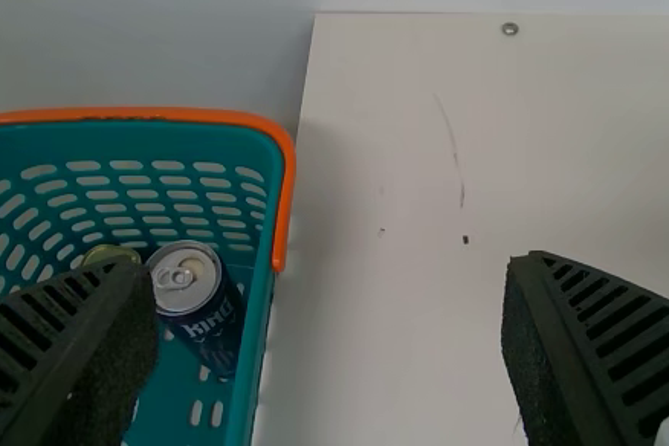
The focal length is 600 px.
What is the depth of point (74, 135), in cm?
43.7
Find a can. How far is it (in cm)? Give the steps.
Location: (197, 298)
Endpoints: (170, 326), (237, 289)
Apparent size = sqrt((237 - 170)^2 + (326 - 289)^2) = 77 px
Real size ≈ 5.0 cm
Depth = focal length * real size / apparent size = 600 * 5.0 / 77 = 39.0 cm
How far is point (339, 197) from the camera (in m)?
0.432
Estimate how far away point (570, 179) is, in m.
0.430
